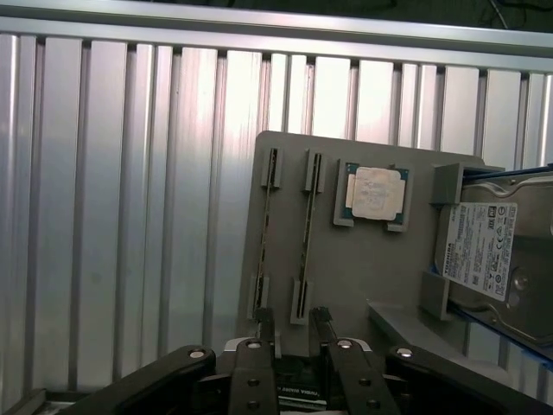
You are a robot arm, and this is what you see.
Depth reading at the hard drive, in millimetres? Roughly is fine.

234

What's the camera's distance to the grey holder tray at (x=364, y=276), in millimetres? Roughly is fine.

302

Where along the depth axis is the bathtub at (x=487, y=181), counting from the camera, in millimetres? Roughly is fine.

not in frame

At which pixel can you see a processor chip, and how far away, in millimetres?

(x=376, y=194), 288 millimetres

